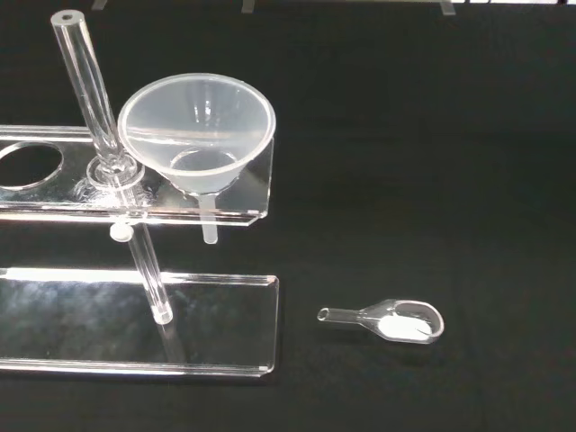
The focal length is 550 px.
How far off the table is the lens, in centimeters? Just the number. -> 42.3
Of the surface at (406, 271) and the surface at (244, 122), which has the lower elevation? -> surface at (406, 271)
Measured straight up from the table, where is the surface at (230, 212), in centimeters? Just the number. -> 18.2
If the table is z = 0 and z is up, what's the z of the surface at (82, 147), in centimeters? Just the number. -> 18.1
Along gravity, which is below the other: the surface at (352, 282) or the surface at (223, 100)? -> surface at (352, 282)
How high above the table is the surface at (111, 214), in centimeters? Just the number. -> 17.7
